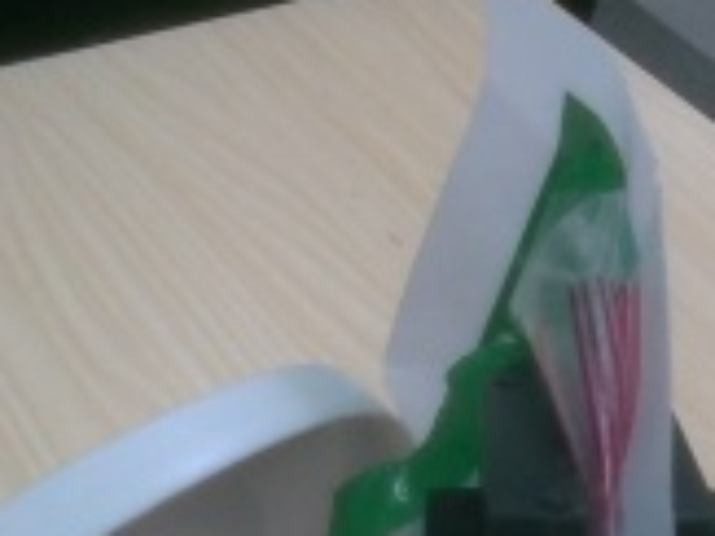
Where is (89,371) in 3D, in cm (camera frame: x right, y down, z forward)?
(-9.5, 3.8, 35.5)

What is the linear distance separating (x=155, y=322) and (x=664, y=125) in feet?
0.929

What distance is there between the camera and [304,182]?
43.8cm

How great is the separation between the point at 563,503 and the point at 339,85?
0.429 meters

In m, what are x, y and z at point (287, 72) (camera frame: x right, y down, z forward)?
(-0.033, -0.096, 0.496)

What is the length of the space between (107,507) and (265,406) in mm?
23

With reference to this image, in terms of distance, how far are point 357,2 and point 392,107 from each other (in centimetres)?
9.6

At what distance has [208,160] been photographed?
0.444m

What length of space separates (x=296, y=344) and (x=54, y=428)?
0.090 metres

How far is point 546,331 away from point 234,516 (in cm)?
5.5

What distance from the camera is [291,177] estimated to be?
44.0 centimetres

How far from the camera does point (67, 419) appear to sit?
13.31 inches

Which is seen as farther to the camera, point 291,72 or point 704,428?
point 291,72

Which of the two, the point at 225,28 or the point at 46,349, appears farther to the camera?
the point at 225,28

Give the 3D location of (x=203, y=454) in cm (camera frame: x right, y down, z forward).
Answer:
(-1.8, 2.3, 11.6)

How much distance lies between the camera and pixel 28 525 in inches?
4.28

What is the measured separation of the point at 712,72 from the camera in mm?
1757

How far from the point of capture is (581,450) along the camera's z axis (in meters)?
0.084

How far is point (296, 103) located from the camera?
0.479 meters

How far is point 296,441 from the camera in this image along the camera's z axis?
12.3cm
